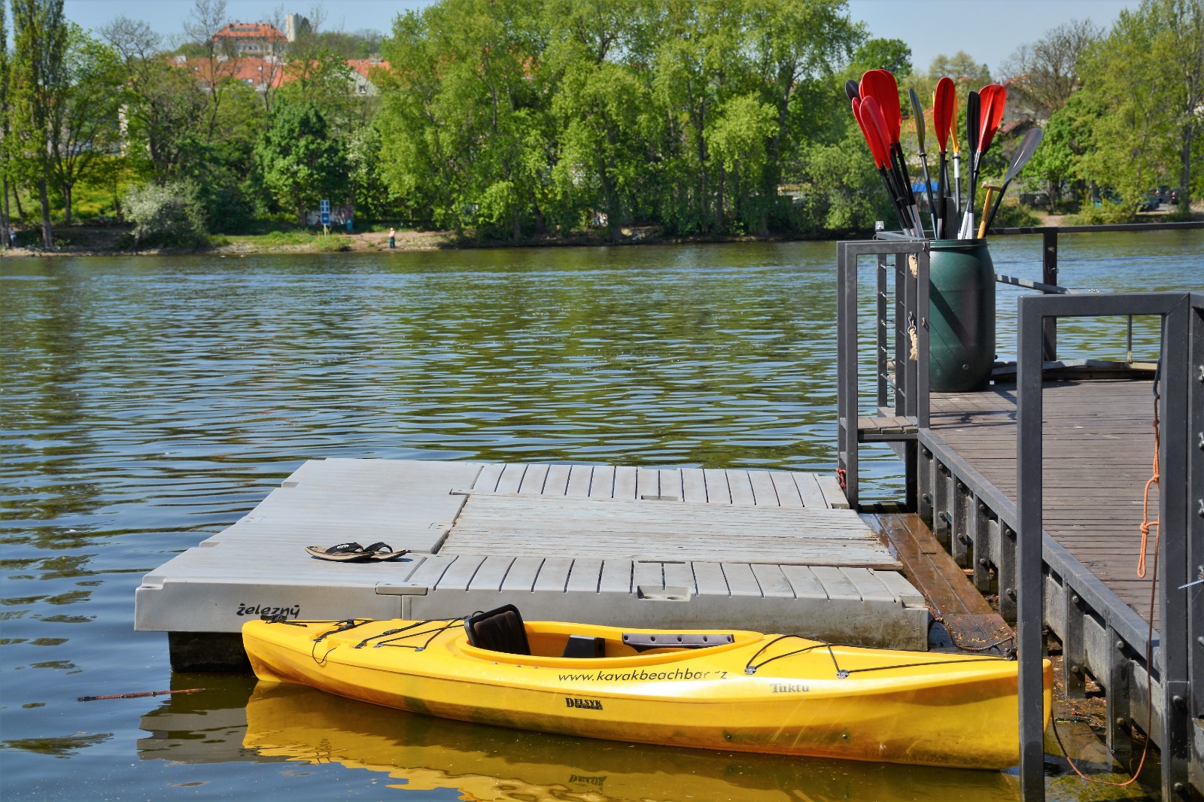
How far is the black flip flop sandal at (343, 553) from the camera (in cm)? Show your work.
Opposite edges: (314, 556), (373, 552)
True span ≈ 30.8 cm
Span in pixels = √((373 - 314)² + (556 - 552)²) = 59 px
Focal length ≈ 1240 px
Distance from the camera = focal length × true span / span in pixels = 1240 × 30.8 / 59 = 647.3 cm
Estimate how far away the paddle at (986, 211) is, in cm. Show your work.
Opposite edges: (990, 184), (979, 238)
True span ≈ 38.4 cm
Span in pixels = √((990 - 979)² + (238 - 184)²) = 55 px
Distance from the camera = focal length × true span / span in pixels = 1240 × 38.4 / 55 = 865.7 cm
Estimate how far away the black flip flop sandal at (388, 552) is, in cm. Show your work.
Opposite edges: (364, 550), (409, 550)
True span ≈ 23.3 cm
Span in pixels = 409 - 364 = 45 px
Distance from the camera = focal length × true span / span in pixels = 1240 × 23.3 / 45 = 642.0 cm
